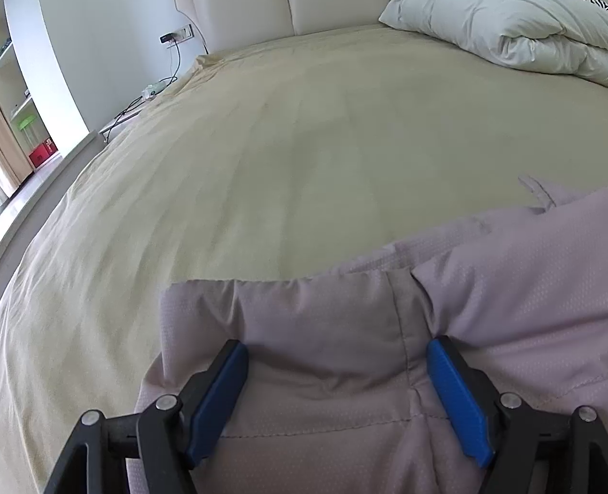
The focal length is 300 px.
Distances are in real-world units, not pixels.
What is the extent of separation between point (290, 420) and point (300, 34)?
1.401 m

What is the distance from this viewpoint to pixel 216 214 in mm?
238

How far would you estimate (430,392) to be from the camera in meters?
0.096

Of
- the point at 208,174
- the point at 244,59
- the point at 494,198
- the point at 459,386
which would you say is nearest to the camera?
the point at 459,386

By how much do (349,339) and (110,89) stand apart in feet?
6.292

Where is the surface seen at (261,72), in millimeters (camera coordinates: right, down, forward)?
(-116, -438, 642)

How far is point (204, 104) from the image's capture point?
20.86 inches

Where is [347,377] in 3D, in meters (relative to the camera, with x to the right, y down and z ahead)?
(0.017, 0.052, 0.108)

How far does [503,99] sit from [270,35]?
1152 millimetres

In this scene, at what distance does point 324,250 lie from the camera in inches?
7.28

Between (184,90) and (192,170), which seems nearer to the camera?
(192,170)

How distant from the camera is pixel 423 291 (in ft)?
0.366

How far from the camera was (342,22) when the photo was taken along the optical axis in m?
1.010

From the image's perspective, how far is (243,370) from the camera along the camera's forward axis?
109 millimetres

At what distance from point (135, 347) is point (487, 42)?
0.776 m

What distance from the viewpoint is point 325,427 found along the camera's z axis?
94 millimetres

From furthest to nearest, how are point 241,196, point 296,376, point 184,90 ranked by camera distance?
point 184,90, point 241,196, point 296,376

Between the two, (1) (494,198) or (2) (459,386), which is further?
(1) (494,198)

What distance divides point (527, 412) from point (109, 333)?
239 millimetres

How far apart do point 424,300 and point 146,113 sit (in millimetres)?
892

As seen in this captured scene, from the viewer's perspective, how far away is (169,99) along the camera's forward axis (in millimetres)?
755

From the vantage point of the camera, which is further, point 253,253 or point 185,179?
point 185,179

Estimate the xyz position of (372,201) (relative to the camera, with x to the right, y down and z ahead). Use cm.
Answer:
(4.9, -3.3, 20.8)
